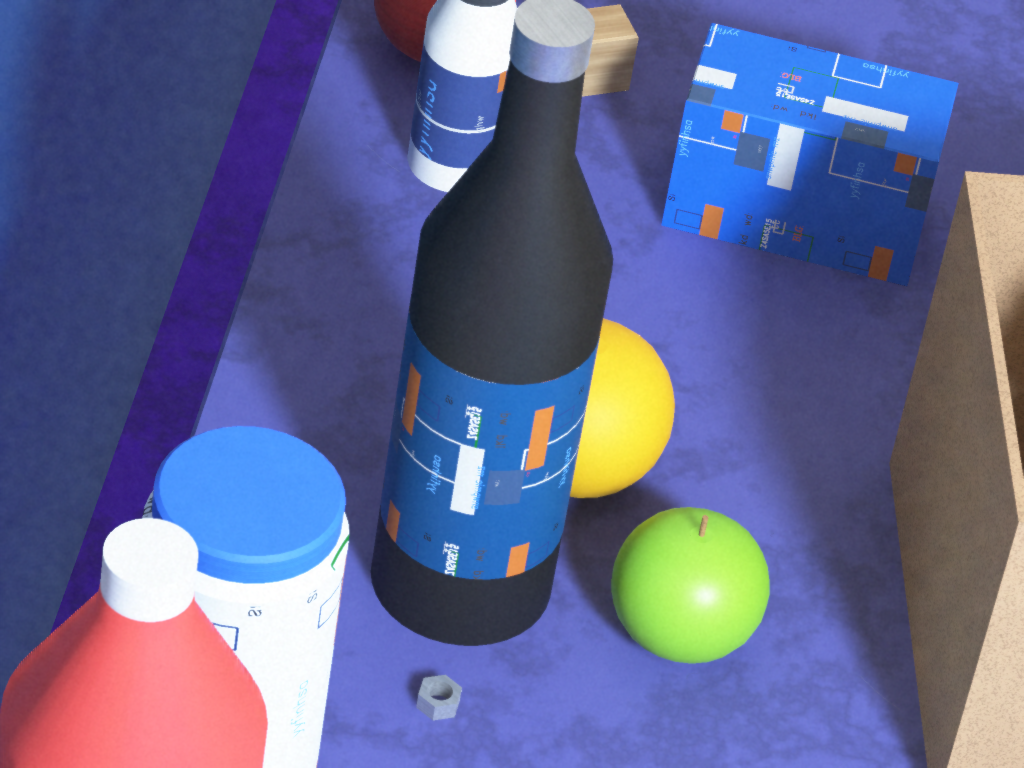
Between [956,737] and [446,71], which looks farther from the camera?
[446,71]

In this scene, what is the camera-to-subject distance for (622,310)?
1956 mm

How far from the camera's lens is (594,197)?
2.009 m

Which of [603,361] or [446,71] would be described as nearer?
[603,361]

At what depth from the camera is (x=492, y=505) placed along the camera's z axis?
1.740 m

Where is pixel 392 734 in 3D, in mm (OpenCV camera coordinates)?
(-48, 141, 1758)

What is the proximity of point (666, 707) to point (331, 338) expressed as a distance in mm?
247

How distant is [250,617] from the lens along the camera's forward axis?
1623 mm

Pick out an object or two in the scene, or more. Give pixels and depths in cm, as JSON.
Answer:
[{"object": "nut", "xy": [440, 689], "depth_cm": 177.3}]

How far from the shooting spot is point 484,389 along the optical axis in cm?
169.7

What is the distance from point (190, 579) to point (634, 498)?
0.512 m

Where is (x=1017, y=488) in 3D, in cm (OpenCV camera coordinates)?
(19.2, 4.0, 165.9)

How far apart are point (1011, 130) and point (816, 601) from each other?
0.339m

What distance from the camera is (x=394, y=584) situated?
70.56 inches

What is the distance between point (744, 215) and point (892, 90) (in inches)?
3.45

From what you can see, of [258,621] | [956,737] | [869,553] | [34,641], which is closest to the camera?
[258,621]

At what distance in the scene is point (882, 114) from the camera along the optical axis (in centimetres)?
195.6

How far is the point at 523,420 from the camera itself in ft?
5.608
